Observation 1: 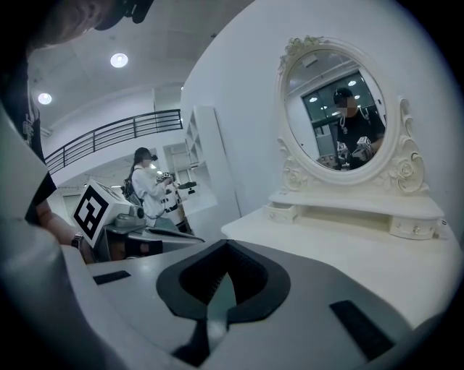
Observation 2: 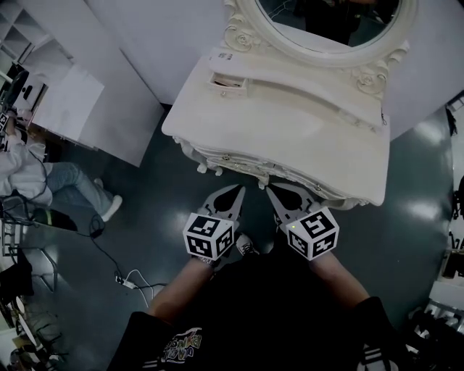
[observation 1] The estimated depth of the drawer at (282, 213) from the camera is 18in.
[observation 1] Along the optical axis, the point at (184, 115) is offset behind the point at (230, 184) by 47in.
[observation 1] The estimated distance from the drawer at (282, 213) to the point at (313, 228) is 6in.
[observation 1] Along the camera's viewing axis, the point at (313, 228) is 14in out.
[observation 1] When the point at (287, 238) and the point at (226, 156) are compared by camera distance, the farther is the point at (226, 156).
